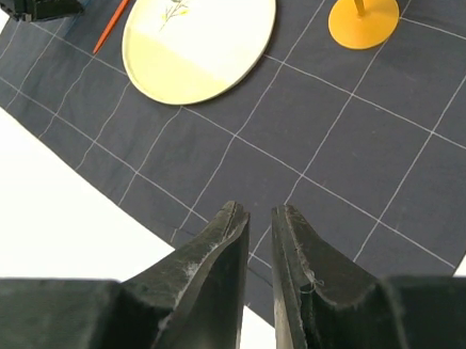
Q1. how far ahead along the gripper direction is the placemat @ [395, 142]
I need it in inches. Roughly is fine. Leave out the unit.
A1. 7

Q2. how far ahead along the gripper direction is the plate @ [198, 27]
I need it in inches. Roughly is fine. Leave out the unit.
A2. 15

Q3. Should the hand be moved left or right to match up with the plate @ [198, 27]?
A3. left

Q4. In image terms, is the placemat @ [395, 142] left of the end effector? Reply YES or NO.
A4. NO.

